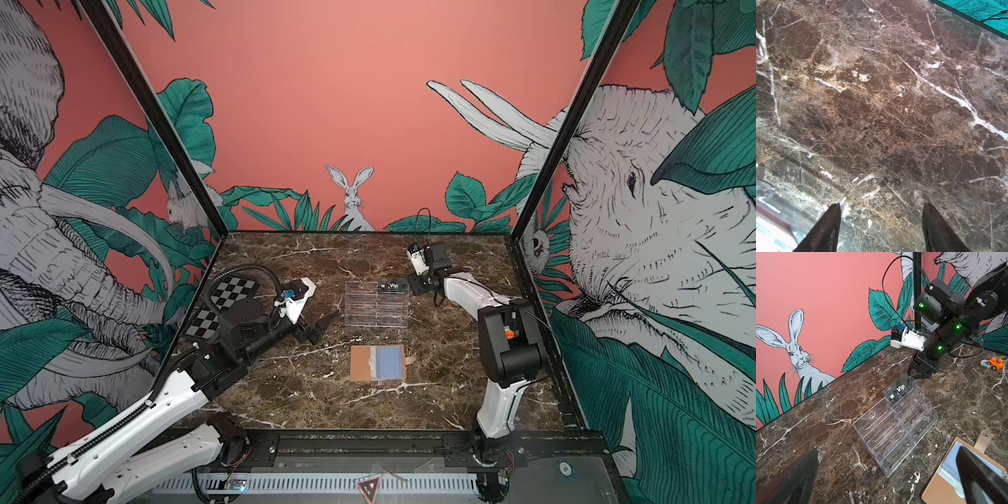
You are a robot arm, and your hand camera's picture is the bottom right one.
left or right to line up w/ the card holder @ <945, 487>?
To reach the card holder @ <945, 487>, the hand has to go right.
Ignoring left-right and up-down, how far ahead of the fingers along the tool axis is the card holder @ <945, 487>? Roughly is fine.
The forward offset of the card holder @ <945, 487> from the gripper's fingertips along the gripper's pointing direction is 10 cm.
